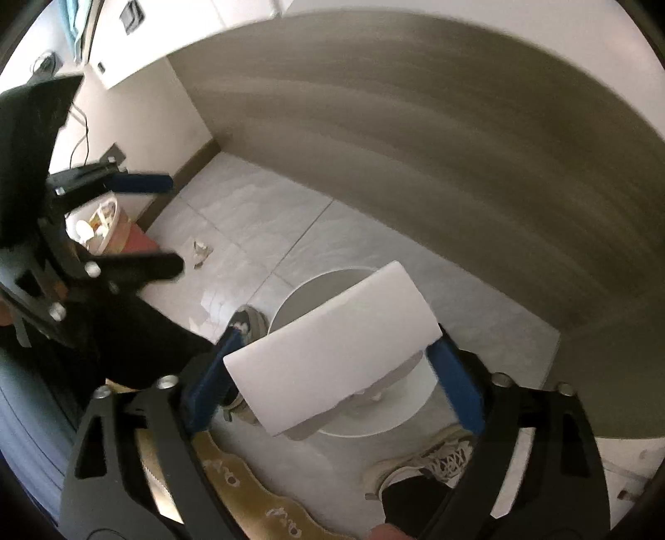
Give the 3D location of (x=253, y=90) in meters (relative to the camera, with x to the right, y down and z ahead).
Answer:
(-0.205, -0.432, 0.515)

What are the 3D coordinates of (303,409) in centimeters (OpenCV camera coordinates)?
(-1.1, 5.4, 8.3)

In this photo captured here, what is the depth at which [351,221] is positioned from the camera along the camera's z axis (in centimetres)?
72.0

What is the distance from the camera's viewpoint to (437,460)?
371 mm

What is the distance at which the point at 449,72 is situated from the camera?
0.234 metres

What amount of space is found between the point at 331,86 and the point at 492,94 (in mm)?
279

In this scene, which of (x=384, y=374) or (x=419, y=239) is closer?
(x=384, y=374)

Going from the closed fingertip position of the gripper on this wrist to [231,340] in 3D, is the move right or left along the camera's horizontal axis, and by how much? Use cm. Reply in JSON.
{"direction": "left", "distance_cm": 4.6}

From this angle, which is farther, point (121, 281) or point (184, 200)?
point (184, 200)

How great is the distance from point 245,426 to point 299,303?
41.7cm

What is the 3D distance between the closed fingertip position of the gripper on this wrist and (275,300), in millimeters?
556

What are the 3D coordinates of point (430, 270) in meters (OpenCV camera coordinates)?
(0.244, 0.021, 0.618)

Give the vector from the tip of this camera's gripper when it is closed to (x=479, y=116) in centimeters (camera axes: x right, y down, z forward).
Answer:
(19.4, -23.2, 13.2)

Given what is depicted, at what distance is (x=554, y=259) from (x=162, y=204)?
1.310m

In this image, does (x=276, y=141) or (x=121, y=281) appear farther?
(x=276, y=141)

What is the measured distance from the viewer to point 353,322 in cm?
9.1

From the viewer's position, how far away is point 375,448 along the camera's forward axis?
0.459m

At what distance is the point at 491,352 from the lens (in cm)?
49.8

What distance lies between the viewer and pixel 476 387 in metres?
0.067

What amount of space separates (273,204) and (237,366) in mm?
770

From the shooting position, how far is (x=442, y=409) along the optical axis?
0.471 meters

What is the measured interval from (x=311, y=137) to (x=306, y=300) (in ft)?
1.294

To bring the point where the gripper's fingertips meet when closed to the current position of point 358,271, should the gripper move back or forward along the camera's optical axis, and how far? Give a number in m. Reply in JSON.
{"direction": "forward", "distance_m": 0.231}

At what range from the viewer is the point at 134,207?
0.796 m

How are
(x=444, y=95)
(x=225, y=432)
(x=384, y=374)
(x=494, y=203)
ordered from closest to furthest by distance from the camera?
(x=384, y=374), (x=444, y=95), (x=494, y=203), (x=225, y=432)

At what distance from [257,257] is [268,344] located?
67.3 centimetres

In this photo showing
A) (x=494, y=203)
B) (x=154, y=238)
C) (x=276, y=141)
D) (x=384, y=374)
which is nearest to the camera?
(x=384, y=374)
